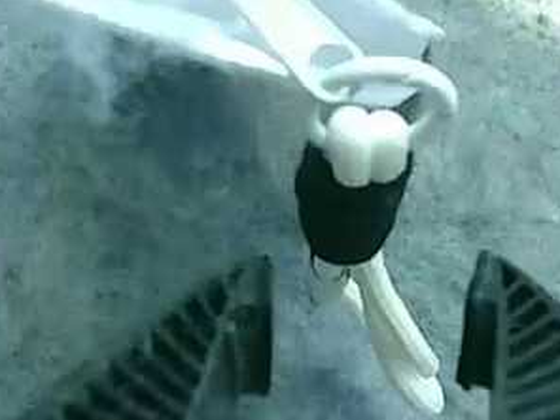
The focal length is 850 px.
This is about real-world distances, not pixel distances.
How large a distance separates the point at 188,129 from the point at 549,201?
5.11 inches

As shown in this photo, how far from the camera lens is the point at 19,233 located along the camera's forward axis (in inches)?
11.60

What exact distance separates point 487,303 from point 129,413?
50 mm

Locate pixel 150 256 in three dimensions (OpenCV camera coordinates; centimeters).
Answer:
(-4.3, 1.5, 28.9)

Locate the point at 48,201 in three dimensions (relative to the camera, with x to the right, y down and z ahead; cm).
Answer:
(-7.9, -0.3, 29.9)

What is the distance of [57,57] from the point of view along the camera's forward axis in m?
0.325

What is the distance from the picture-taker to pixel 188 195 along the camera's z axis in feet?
0.976

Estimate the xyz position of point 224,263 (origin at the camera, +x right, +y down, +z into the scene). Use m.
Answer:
(-0.018, 0.018, 0.286)

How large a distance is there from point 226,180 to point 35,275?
0.069 meters

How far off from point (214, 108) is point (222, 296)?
0.193 meters

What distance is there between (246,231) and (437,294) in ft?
0.218

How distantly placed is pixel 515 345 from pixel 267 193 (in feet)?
0.634

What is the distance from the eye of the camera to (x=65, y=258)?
290 millimetres

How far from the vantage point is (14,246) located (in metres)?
0.293

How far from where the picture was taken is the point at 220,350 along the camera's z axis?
0.111 meters

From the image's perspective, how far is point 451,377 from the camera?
265mm

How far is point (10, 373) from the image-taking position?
27.5cm

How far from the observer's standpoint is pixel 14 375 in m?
0.274
